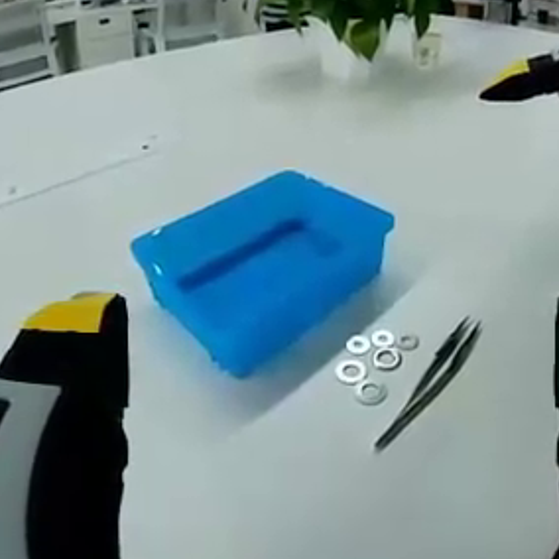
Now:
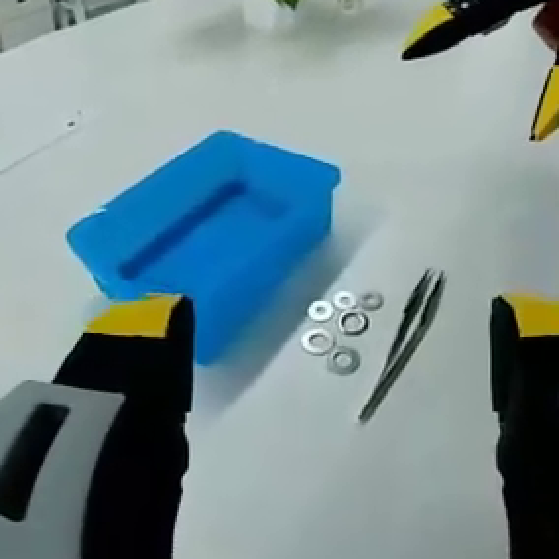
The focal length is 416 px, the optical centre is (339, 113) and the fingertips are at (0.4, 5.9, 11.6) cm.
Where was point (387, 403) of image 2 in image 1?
[406, 434]
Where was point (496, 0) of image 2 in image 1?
out of view
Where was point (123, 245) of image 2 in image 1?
[183, 262]
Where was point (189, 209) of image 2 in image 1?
[250, 238]
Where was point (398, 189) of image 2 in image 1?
[450, 243]
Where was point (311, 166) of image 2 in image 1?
[368, 211]
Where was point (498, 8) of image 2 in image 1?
out of view
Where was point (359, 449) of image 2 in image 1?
[375, 472]
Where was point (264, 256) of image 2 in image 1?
[313, 288]
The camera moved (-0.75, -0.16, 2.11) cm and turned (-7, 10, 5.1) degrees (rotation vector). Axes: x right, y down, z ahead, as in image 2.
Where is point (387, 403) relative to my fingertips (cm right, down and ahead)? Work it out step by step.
Same point in image 1: (406, 434)
Lens distortion: too large to triangulate
Estimated depth ≈ 18.6 cm
Right of the camera ≈ 2.6 cm
Down from the camera ≈ 15.9 cm
From the fingertips = (right, down, depth) - fingertips = (2.6, 15.9, 18.6) - (0.4, 5.9, 11.6) = (2.2, 10.0, 7.0) cm
Would closing now pinch that exact spot? no
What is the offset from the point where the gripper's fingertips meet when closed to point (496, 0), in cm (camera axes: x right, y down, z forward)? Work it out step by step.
Same point in image 1: out of view, so can't triangulate
Estimated depth ≈ 27.9 cm
Right of the camera ≈ 11.4 cm
Down from the camera ≈ -8.2 cm
From the fingertips = (right, down, depth) - fingertips = (11.4, -8.2, 27.9) - (0.4, 5.9, 11.6) = (11.0, -14.1, 16.3) cm
Would closing now pinch that exact spot? no
